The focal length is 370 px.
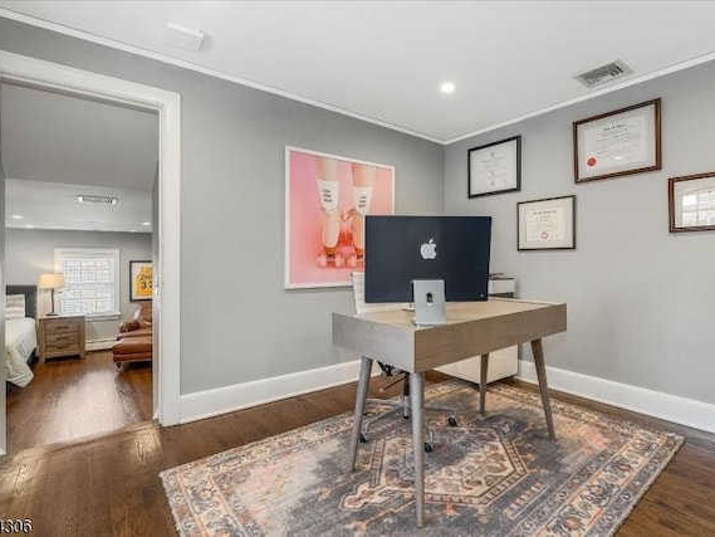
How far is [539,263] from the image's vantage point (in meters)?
3.19

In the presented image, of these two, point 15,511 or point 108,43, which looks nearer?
point 15,511

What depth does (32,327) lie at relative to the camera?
18.4 ft

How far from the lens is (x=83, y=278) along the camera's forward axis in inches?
283

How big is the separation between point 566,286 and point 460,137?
1.78m

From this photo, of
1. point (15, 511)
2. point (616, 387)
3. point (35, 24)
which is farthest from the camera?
point (616, 387)

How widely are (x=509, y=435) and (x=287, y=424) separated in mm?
1384

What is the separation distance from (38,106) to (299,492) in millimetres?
3037

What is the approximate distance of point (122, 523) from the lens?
1.51 meters

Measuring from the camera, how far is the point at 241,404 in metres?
2.68

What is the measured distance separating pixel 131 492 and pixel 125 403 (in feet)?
7.12

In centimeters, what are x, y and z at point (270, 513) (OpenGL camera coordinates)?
(-36, -102, -155)

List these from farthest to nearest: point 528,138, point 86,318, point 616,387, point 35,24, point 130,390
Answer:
1. point 86,318
2. point 130,390
3. point 528,138
4. point 616,387
5. point 35,24

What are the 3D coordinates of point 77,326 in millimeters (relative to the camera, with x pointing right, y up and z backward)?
(-4413, -912, -5977)

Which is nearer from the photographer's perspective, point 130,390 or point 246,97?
point 246,97

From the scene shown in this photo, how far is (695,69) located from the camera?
2332 mm

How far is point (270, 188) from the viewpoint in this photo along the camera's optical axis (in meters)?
2.81

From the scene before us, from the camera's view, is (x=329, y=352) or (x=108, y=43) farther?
(x=329, y=352)

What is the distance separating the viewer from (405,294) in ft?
5.61

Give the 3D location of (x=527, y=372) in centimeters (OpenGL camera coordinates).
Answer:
(149, -91, -323)

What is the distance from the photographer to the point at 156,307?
108 inches

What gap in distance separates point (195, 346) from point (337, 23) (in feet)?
6.99

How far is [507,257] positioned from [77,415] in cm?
402
